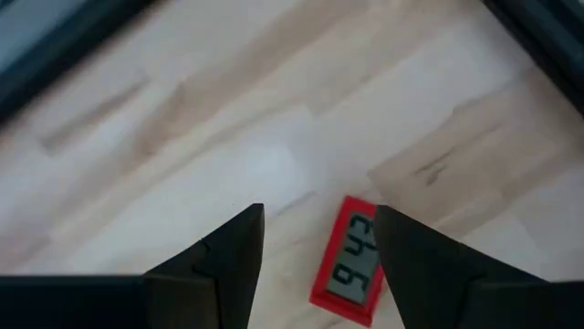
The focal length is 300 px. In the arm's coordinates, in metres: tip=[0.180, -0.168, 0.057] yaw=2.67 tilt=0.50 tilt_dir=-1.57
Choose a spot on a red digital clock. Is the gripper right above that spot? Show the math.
Red digital clock: at (349, 278)
Spot straight below the gripper: (338, 207)
Error right in the picture ≈ 0.007 m
Error up in the picture ≈ -0.039 m
Picture right, in the arm's axes = (cos(yaw), sin(yaw)) = (cos(2.67), sin(2.67)) = (-0.891, 0.454)
Picture up, in the arm's axes = (-sin(yaw), cos(yaw)) = (-0.454, -0.891)
Move = error right × picture right + error up × picture up = 0.007 × (-0.891, 0.454) + (-0.039) × (-0.454, -0.891) = (0.011, 0.038) m
New position = tip + move = (0.180, -0.168) + (0.011, 0.038) = (0.191, -0.130) m
Length of the move = √(0.011² + 0.038²) = 0.040 m
Lined up (within 0.02 m)? 0.040 ≥ 0.02, so no
